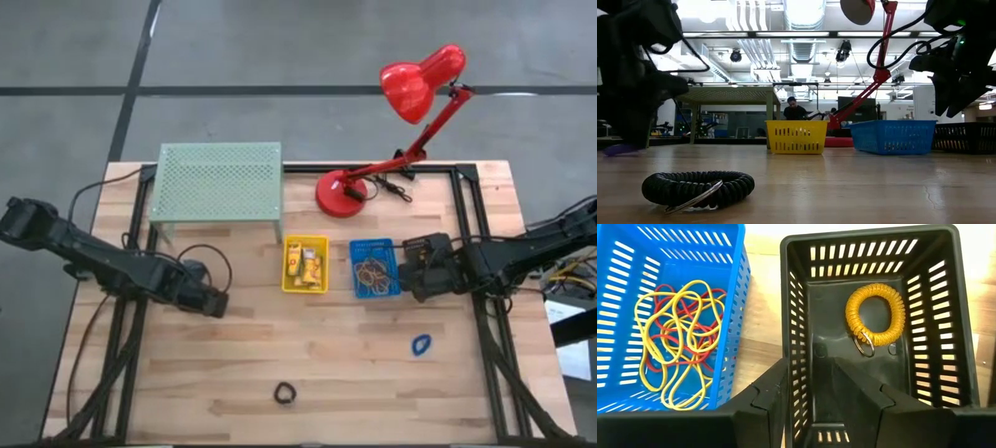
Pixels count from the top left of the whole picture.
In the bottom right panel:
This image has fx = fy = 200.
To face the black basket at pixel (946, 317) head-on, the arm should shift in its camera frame up.
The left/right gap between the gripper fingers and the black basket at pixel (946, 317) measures eighty-seven millimetres to the right.
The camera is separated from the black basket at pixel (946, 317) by one hundred thirty-one millimetres.
